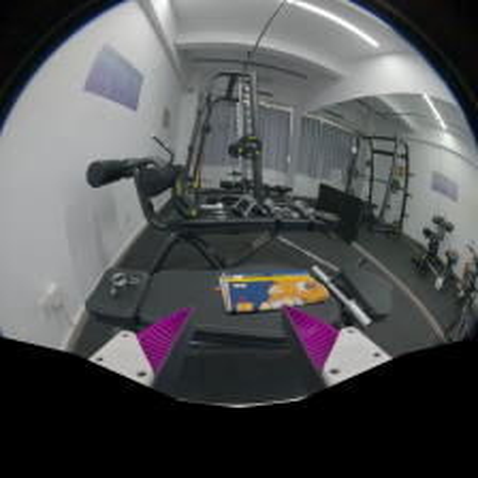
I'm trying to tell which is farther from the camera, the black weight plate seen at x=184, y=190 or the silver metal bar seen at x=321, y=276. the black weight plate
